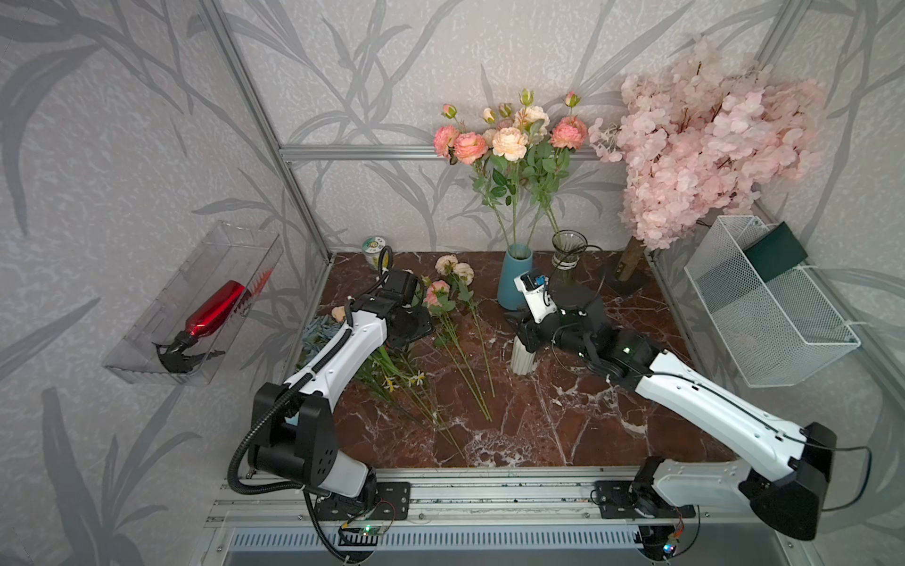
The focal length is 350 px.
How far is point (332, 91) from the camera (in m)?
0.854
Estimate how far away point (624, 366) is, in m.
0.491
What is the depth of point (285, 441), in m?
0.452
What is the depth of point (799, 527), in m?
0.413
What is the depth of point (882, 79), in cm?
58.7
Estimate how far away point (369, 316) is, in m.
0.586
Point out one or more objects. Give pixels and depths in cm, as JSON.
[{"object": "single pink rose stem", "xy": [569, 134], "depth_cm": 78.8}, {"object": "pink peach rose stem", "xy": [452, 141], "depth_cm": 80.0}, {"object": "cream rose cluster stem", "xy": [514, 145], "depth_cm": 71.6}, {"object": "cream peach rose stem", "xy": [547, 176], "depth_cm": 85.7}, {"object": "small white yellow flowers", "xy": [387, 385], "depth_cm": 85.4}, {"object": "white wire mesh basket", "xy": [758, 295], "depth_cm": 67.7}]
